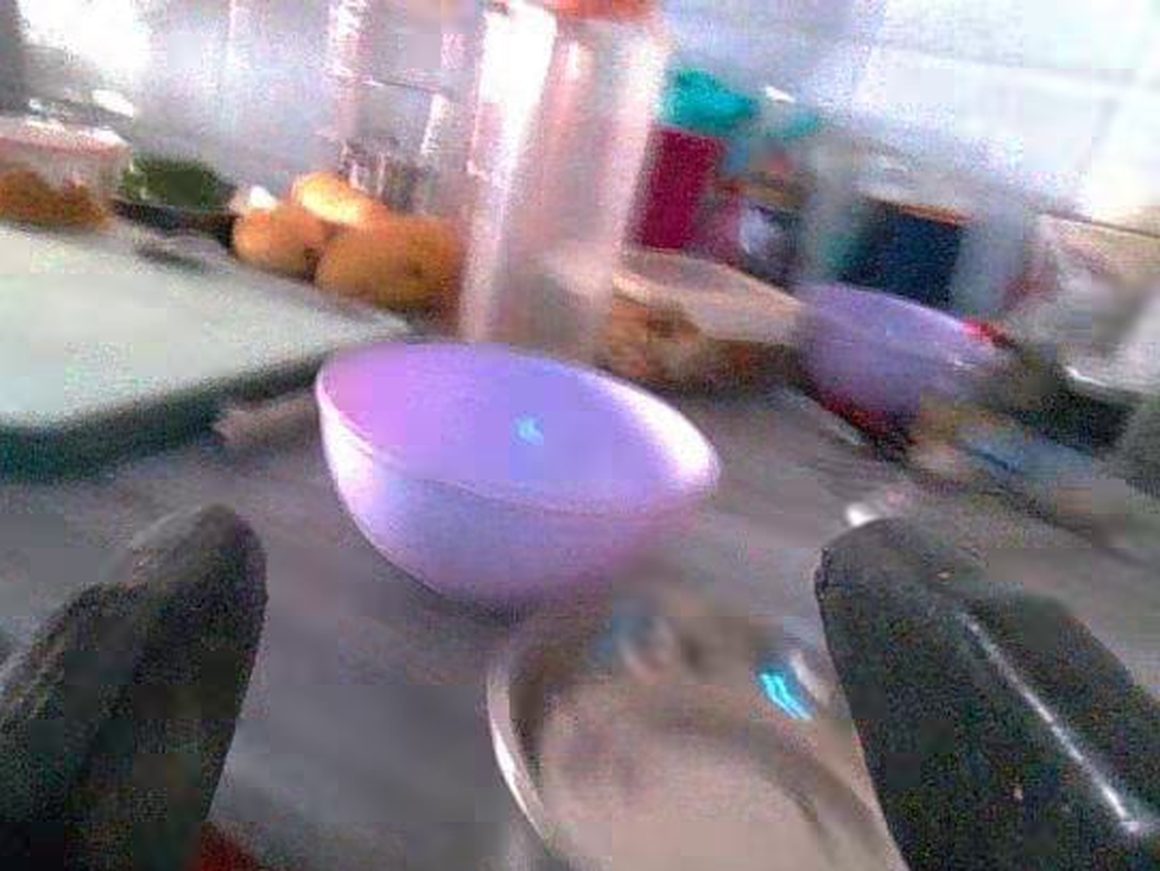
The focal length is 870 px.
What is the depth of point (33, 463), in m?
0.319
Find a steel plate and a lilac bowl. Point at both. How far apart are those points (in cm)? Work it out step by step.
Steel plate: pixel (711, 792), depth: about 23.2 cm
Lilac bowl: pixel (510, 461), depth: about 34.7 cm
Gap across the image: about 10.6 cm
Depth gap = 34.7 - 23.2 = 11.5 cm
Straight-line distance = sqrt(gap across the image^2 + depth gap^2) = sqrt(10.6^2 + 11.5^2) = 15.6 cm
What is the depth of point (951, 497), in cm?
46.4
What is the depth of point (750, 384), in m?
0.563
